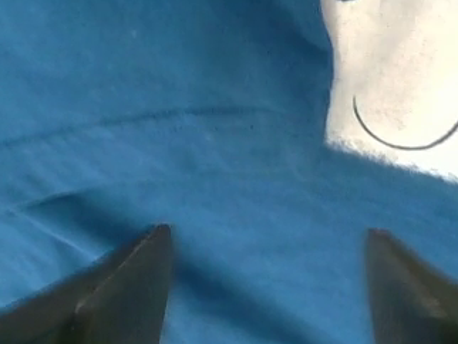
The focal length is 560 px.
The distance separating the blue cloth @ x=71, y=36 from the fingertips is 8.9 centimetres.
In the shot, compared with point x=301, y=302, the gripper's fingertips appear higher.
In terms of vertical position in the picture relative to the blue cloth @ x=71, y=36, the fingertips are further down.
